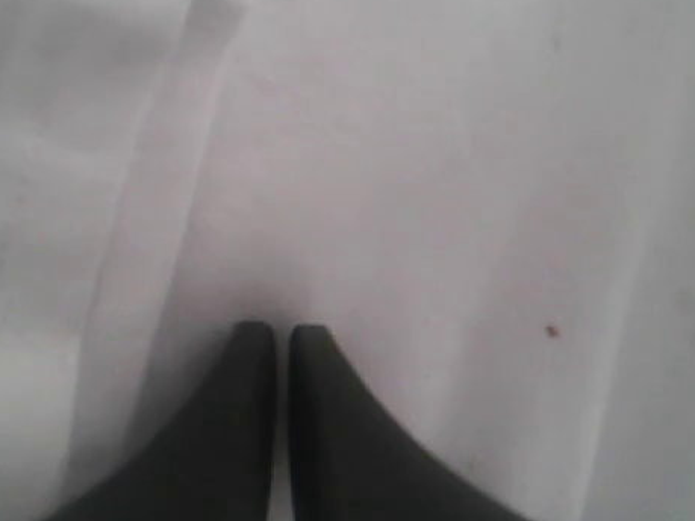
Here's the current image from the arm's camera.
Question: Is point (x=264, y=244) at less than 7.5 centimetres from the camera? (Y/N)
Answer: N

Question: what depth is point (x=411, y=450) at
I need it in cm. Just the number.
Answer: 8.2

Question: Tell me whether point (x=676, y=9) is closer to the camera than point (x=73, y=29). (Y/N)
Answer: N

